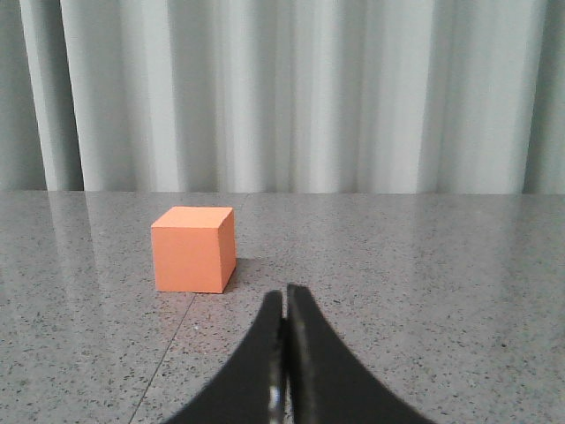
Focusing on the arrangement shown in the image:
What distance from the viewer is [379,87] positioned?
0.684 meters

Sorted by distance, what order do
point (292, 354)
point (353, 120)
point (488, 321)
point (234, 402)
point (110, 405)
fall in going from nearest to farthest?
point (234, 402) < point (292, 354) < point (110, 405) < point (488, 321) < point (353, 120)

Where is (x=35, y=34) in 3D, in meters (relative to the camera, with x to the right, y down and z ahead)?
(-0.373, -0.255, 0.671)

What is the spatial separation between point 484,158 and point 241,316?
1.735ft

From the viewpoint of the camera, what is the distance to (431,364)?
0.293 metres

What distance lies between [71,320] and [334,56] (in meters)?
0.499

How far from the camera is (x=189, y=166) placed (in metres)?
0.723

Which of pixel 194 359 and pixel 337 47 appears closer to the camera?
pixel 194 359

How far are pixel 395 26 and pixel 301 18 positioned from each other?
0.140 meters

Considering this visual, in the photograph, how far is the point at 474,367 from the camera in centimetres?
29.0

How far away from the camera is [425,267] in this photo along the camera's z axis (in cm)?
43.9

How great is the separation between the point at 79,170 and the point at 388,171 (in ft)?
1.744

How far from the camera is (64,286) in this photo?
1.324 feet

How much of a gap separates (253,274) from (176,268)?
8.0 cm

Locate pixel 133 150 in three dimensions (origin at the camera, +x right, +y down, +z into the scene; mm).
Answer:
(-249, -87, 746)

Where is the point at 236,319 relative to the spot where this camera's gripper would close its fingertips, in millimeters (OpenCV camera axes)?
(-38, 62, 231)

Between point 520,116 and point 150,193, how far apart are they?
59.3 cm

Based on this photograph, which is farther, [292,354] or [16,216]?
[16,216]

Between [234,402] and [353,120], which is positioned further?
[353,120]

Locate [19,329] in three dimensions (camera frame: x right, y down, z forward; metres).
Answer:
(-0.199, 0.097, 0.335)

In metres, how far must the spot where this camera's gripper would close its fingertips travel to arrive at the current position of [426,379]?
0.202

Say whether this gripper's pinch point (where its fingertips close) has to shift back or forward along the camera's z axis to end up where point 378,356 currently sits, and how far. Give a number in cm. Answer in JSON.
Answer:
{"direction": "forward", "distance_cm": 18.4}

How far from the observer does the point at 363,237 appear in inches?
20.45

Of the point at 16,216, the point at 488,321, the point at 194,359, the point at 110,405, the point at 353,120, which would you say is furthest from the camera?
the point at 353,120

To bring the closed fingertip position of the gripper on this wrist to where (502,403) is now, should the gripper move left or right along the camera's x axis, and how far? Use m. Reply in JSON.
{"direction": "right", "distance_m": 0.128}

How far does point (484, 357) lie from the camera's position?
0.300 m

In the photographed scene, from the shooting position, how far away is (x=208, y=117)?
72.4cm
